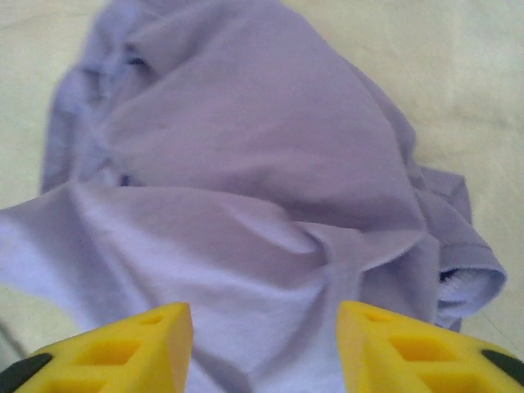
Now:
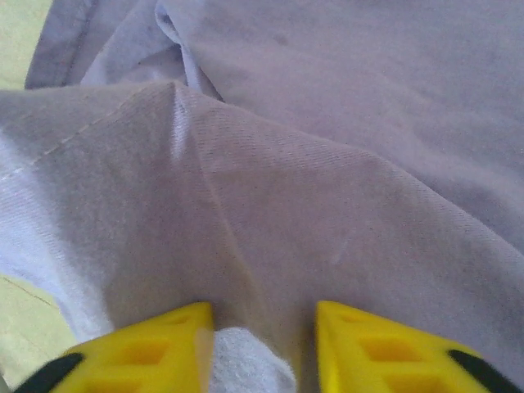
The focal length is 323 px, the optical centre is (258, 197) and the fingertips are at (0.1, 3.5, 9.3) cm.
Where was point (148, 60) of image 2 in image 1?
[101, 164]
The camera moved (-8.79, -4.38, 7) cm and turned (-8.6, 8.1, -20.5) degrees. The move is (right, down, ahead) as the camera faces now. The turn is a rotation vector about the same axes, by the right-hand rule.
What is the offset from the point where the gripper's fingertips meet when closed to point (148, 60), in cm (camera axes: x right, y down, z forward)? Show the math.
Same point in image 1: (101, 164)
Lens distortion: small
Without the rotation = (101, 164) rotated by (8.6, -8.1, 20.5) degrees = (67, 41)
Shift in x = 67 − 148 = -81 px
Pixels from centre = 67 − 258 = -191 px
Depth = (focal length × move right − pixels from centre × move ahead) ÷ shift = (323 × (-8.79) − (-191) × 7) ÷ (-81) = (-2839.17 − (-1337)) ÷ (-81) = -1502.17 ÷ (-81) = 18.5 cm
Right of the camera ≈ -6.3 cm
Down from the camera ≈ -8.0 cm
Offset = (right, down, depth) − fingertips = (-6.3, -8.0, 18.5) − (0.1, 3.5, 9.3) = (-6.4, -11.5, 9.2) cm
Between the fingers? no
